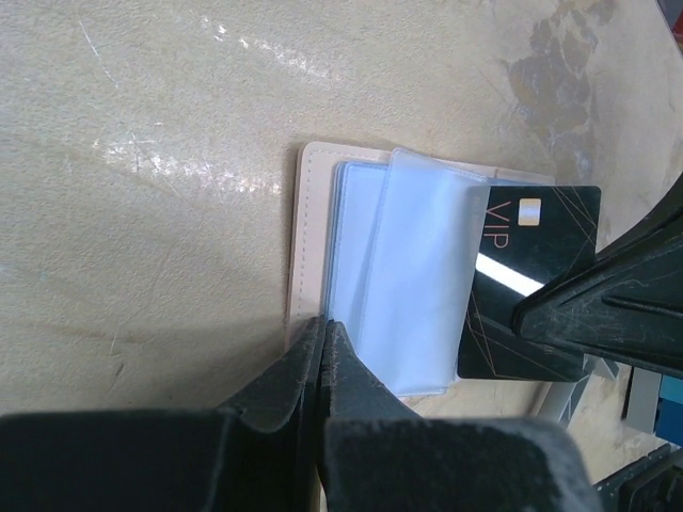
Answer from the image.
Of pixel column 161, row 27 and the black VIP credit card at column 528, row 282, the more remote from the camera is the black VIP credit card at column 528, row 282.
Relative to the camera, the light-blue bifold card holder at column 311, row 244 sits at a depth of 0.144 m.
As the crow flies, pixel column 519, row 354 to the black VIP credit card at column 528, row 282 is 0.031 m.
